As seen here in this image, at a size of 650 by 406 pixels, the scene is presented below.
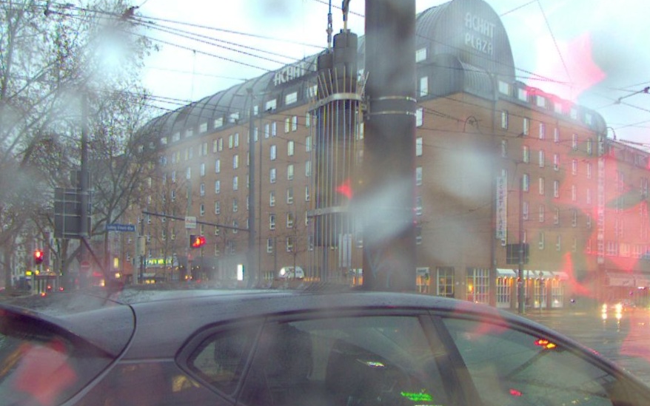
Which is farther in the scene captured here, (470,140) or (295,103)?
(470,140)

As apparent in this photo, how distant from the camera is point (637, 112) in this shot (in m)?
11.9

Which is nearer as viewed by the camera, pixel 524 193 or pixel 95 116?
pixel 95 116

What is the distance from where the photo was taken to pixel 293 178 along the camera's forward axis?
6378 millimetres

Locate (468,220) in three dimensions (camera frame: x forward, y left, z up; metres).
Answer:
(70.58, -12.88, -1.71)

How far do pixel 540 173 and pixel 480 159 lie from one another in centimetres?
1227

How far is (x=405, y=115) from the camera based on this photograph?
6.54m

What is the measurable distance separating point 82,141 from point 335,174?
33995mm

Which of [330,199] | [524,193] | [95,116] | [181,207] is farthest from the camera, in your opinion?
[524,193]

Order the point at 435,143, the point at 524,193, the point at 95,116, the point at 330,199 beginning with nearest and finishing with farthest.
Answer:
1. the point at 330,199
2. the point at 95,116
3. the point at 435,143
4. the point at 524,193

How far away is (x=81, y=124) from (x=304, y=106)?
33259 mm

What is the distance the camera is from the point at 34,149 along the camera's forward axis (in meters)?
34.2

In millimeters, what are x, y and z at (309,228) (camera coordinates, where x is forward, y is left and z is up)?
(6456, 146, -212)

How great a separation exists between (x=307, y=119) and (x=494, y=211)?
6895 centimetres

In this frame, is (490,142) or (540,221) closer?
(490,142)

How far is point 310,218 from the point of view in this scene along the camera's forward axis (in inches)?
253

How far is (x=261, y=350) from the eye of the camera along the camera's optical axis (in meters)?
2.81

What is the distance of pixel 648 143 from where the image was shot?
1187 centimetres

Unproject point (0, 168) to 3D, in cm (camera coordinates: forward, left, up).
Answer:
(3604, 1682, 182)

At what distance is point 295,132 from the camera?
6.33 metres

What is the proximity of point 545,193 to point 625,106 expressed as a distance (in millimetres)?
73286

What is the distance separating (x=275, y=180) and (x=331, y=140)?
579 millimetres

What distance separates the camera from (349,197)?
20.5 feet
